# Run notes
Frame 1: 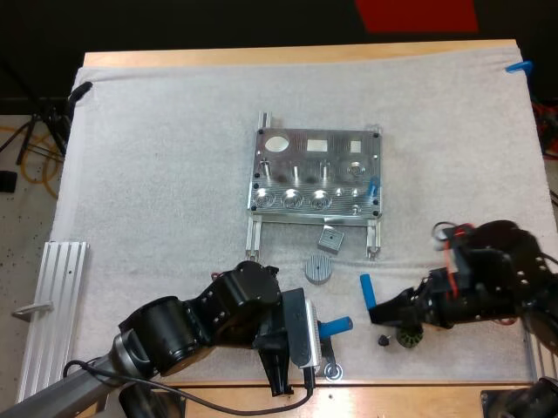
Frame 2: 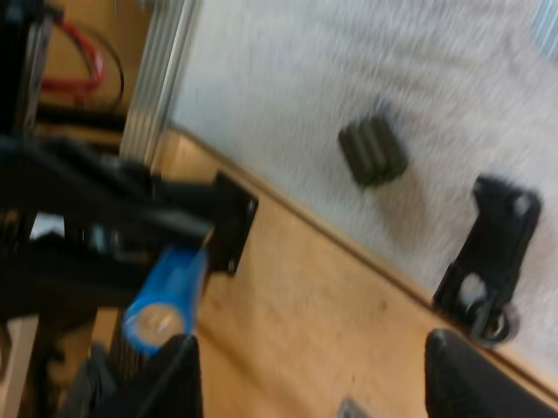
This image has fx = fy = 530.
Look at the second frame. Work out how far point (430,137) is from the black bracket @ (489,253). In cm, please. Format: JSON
{"estimate_cm": 9.5}

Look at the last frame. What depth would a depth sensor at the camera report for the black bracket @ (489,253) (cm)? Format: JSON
{"estimate_cm": 32.4}

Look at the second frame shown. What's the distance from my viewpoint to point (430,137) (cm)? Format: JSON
{"estimate_cm": 37.3}

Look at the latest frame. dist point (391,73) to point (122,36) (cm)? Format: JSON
{"estimate_cm": 123.5}

